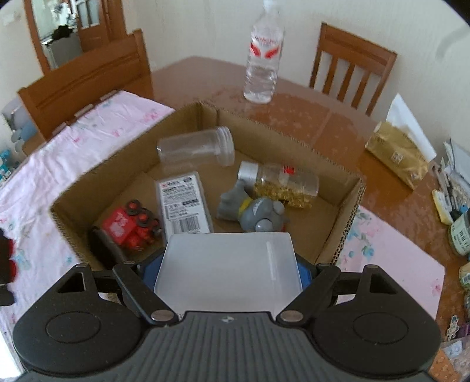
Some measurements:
Operator: If the robot picked up the cardboard box at (319, 230), would it need to carry it left or right to reach the translucent white plastic container at (211, 145)?
Robot: left
Operator: which way does the translucent white plastic container at (211, 145) move in the image to get to the cardboard box at (319, 230), up or down?
Robot: down
Operator: With the gripper camera view in mind, would the translucent white plastic container at (211, 145) be wider than 2 cm? (yes/no)
Robot: yes
